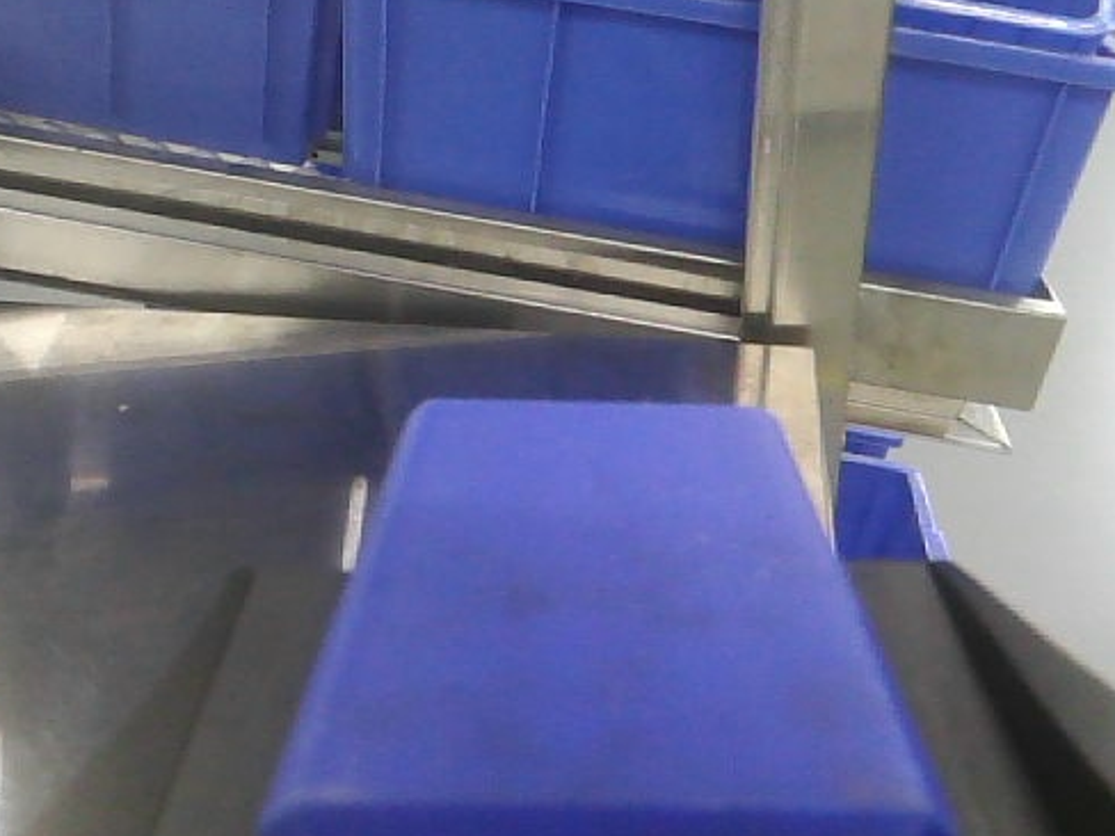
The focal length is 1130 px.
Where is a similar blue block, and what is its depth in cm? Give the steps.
Pixel: (599, 697)
Endpoints: (321, 661), (880, 661)
Apparent size = 880 − 321 = 559 px
True size ≈ 4.0 cm
Distance from the camera = focal length × true size / apparent size = 1130 × 4.0 / 559 = 8.1 cm
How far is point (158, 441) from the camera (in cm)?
53.2
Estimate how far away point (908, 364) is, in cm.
66.5
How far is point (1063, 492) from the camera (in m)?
1.718
